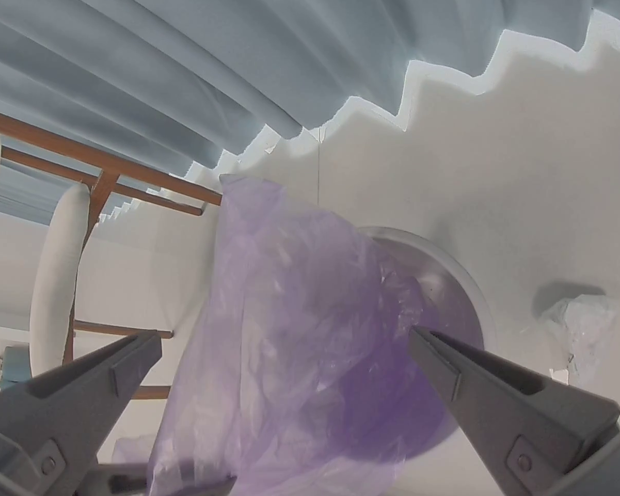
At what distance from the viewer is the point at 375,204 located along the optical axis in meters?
0.502

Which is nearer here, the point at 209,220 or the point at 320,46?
the point at 320,46

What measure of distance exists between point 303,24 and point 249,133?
14.33 inches

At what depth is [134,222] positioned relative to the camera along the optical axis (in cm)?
115.3

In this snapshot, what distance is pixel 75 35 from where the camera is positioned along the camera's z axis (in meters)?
0.261

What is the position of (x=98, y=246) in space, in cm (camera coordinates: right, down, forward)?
(-140.1, 3.9, 147.6)

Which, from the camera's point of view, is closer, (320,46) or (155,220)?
(320,46)

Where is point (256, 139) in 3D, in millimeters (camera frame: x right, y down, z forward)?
(-157, -317, 733)

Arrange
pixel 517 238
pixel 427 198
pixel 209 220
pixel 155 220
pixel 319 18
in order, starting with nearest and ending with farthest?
pixel 319 18
pixel 517 238
pixel 427 198
pixel 209 220
pixel 155 220

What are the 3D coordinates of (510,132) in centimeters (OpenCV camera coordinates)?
(34.5, -17.9, 36.5)

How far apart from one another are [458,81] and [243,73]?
0.414 m

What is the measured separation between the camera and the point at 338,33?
0.293m

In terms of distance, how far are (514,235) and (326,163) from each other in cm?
39.8

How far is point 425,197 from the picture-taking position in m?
0.449

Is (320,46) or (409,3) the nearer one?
(409,3)

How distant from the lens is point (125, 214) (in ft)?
4.141

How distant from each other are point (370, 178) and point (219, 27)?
0.386 meters

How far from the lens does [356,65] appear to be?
0.375 meters

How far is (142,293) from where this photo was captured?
97.8cm

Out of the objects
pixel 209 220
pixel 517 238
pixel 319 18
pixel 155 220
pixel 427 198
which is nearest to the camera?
pixel 319 18

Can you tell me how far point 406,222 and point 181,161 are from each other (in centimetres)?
74.3

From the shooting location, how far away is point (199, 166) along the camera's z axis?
0.850 metres

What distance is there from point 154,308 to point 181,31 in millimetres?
918
